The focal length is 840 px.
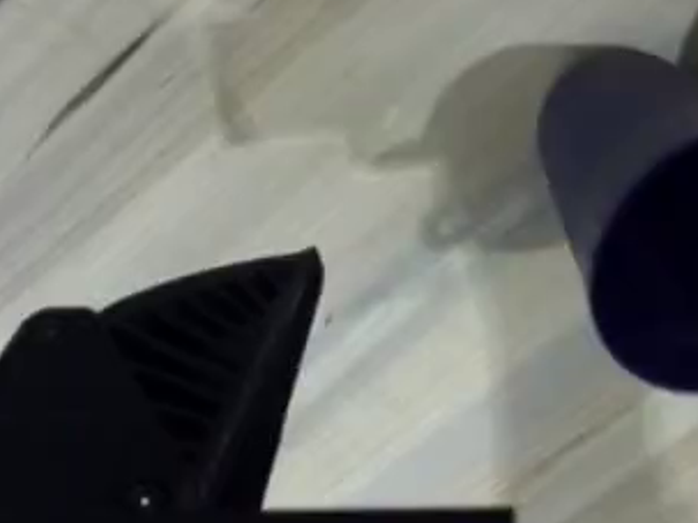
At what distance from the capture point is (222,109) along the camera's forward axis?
0.276m

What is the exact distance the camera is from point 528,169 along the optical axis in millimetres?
289

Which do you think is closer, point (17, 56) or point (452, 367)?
point (17, 56)

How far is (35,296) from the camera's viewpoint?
307 mm

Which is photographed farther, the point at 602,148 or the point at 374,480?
the point at 374,480

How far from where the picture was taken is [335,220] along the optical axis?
29.6 centimetres

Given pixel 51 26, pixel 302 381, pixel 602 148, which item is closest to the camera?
pixel 602 148

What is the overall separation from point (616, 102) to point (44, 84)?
6.74 inches

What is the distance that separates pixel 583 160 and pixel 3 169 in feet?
0.595

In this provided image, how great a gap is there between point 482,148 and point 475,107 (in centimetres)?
1.5

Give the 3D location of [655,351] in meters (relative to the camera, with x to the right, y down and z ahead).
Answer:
(0.080, 0.024, 0.213)

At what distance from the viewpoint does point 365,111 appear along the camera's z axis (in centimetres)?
27.7

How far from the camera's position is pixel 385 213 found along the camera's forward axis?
295 millimetres

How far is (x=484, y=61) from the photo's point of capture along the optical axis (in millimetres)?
270

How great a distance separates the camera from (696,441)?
1.156 feet

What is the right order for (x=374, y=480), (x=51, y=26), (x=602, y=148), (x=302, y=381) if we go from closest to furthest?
(x=602, y=148)
(x=51, y=26)
(x=302, y=381)
(x=374, y=480)

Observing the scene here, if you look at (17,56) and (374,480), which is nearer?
(17,56)

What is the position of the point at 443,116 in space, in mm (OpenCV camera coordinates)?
(32, -49, 279)

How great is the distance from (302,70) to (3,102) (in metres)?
0.089

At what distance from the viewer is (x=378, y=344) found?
322 mm

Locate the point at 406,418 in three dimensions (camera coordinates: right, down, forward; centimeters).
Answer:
(2.4, 6.2, 33.8)

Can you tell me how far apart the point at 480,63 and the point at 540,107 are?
0.086 ft

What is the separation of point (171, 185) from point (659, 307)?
0.161 meters
